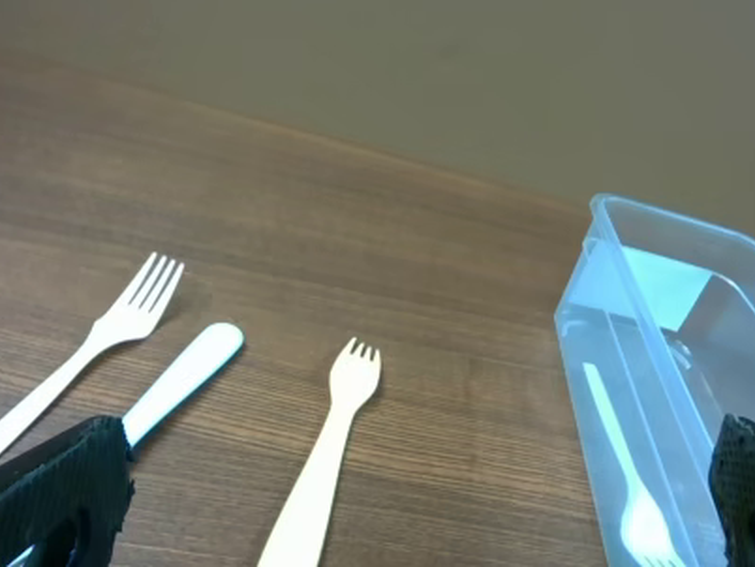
Prompt: Is the white fork at pixel (128, 321) positioned to the left or right of the gripper in this frame?
Response: Going by the photo, left.

Prompt: How far ahead, along the approach direction, is the white fork at pixel (128, 321) from the gripper fingers?
Response: Estimated 20.3 centimeters.

